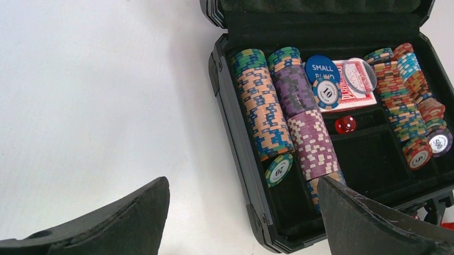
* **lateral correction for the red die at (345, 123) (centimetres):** right by 11.9
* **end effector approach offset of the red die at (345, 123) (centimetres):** 14.6
